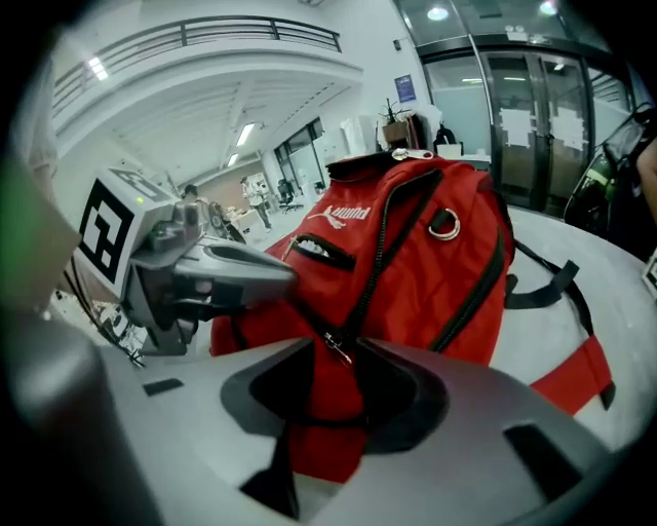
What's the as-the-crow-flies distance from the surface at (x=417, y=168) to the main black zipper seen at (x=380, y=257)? roughly 10.8 cm
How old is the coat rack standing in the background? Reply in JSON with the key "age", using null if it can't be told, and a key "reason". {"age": null, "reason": "The photo doesn't show how old the coat rack is."}
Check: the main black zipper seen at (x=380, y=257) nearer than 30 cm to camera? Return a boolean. true
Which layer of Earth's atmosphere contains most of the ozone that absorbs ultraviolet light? Most of that ozone is found in the stratosphere.
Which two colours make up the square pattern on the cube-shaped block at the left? Black and white
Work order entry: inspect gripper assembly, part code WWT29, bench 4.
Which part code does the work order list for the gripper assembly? The work order lists part code WWT29.
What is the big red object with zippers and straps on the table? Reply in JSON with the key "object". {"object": "backpack"}
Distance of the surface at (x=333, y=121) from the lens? 268.1 cm or so.
